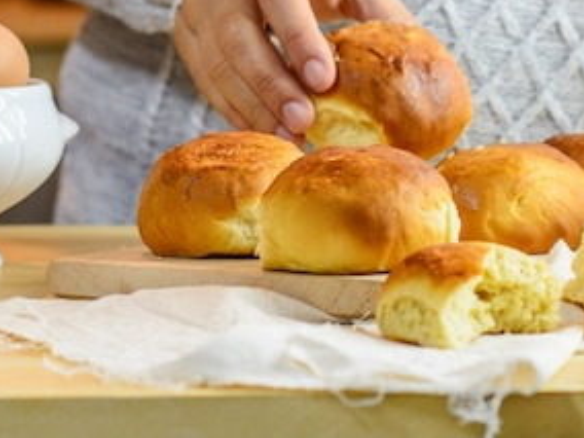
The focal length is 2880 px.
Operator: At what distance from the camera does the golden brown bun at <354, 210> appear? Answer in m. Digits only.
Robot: 1.195
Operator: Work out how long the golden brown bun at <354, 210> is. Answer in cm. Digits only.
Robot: 7.9
